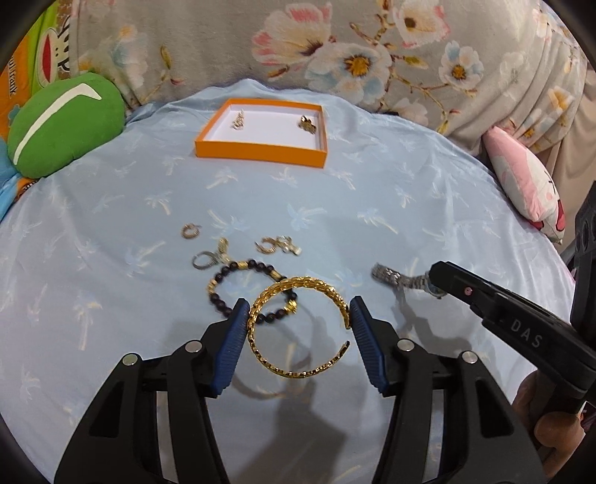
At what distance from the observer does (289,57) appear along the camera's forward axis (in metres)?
0.42

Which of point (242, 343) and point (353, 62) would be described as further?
point (353, 62)

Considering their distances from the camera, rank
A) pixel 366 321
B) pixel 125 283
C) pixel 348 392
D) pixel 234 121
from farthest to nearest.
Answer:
pixel 234 121 → pixel 125 283 → pixel 348 392 → pixel 366 321

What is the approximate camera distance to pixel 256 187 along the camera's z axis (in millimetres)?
282

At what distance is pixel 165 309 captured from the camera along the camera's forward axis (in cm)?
15.3

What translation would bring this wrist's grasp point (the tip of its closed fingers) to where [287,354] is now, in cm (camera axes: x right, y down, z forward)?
(-0.7, 4.5, 1.7)

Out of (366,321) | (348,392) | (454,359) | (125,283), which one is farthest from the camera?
(125,283)

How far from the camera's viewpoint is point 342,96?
1.682ft

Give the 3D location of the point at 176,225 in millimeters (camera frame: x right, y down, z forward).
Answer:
(-128, -17, 217)

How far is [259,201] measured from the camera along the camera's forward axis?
0.859 ft

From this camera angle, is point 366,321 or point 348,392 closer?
point 366,321

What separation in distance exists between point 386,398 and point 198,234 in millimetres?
220

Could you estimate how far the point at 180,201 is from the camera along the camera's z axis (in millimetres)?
243

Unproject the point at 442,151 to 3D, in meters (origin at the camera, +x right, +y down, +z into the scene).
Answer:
(0.419, -0.262, 0.532)

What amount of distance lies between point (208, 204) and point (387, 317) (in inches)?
8.65

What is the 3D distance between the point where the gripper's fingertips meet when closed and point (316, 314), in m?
0.05

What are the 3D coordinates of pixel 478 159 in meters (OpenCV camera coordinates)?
(0.633, -0.289, 0.582)

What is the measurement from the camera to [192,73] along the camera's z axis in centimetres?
40.7

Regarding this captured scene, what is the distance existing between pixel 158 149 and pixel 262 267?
12.00 inches

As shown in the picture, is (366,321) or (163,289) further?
(163,289)

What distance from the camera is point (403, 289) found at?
0.20 m

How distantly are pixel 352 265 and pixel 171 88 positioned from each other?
60.2 cm

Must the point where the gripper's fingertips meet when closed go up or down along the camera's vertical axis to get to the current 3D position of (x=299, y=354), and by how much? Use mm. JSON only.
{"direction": "down", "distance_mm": 45}

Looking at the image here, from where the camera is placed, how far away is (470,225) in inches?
12.19

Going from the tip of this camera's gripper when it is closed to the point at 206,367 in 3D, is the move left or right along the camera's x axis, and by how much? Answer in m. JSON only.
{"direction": "left", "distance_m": 0.032}

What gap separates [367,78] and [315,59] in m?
0.14

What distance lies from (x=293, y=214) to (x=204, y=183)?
126 millimetres
